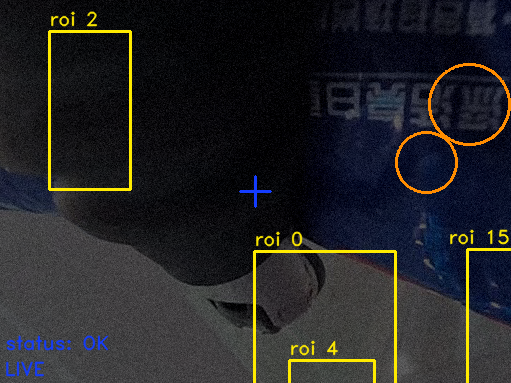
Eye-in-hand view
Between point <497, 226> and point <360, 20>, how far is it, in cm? 3.7 centimetres
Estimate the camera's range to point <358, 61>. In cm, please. 6.5 centimetres
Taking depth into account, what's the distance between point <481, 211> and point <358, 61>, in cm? 3.0 centimetres
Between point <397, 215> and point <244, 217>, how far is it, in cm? 2.7 centimetres
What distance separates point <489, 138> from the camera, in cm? 6.0 centimetres
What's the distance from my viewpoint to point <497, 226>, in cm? 6.4 centimetres
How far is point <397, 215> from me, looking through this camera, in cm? 7.3 centimetres
